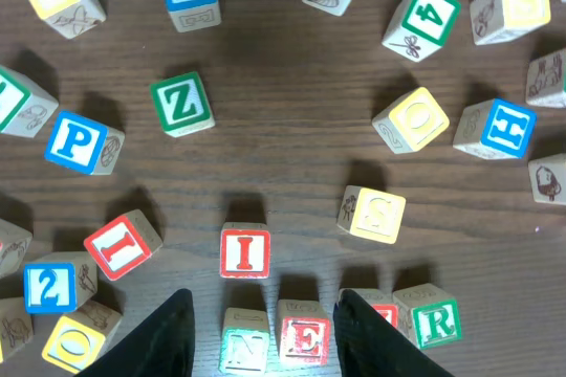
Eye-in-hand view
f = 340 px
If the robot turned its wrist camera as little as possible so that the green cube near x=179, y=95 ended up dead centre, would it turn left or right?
left
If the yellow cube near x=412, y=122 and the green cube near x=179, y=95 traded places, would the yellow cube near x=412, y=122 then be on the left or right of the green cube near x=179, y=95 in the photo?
left
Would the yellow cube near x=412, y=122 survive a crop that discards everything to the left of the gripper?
yes
